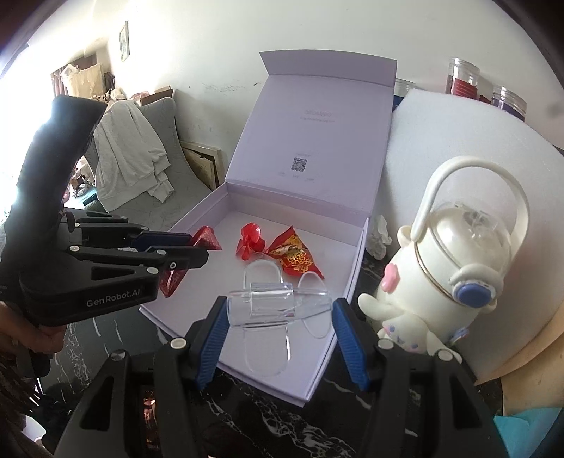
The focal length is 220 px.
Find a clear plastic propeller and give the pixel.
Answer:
(271, 307)

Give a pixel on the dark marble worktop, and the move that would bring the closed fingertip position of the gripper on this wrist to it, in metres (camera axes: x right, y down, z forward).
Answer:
[282,423], offset (0.001, 0.130, 0.021)

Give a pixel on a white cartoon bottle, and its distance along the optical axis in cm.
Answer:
(455, 282), 9.4 cm

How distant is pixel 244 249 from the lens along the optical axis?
27.9 cm

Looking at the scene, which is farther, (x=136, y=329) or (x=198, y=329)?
(x=136, y=329)

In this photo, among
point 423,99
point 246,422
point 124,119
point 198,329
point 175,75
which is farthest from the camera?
point 175,75

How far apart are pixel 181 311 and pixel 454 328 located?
0.902ft

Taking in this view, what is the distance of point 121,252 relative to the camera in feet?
0.344

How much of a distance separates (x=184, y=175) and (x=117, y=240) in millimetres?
814

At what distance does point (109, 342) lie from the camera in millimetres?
192

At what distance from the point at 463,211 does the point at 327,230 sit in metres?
0.200

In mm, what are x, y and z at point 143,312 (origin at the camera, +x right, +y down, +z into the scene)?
(-173, 87, 225)

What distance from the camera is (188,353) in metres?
0.072

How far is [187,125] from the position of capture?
882 millimetres

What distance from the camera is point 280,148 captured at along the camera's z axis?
0.974ft

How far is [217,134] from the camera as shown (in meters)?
0.771

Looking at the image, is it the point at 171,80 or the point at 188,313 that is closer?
the point at 188,313

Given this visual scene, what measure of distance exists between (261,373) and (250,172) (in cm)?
26.6

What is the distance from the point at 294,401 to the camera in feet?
0.536

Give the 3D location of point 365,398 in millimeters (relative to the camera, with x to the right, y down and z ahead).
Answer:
(84, 153, 162)
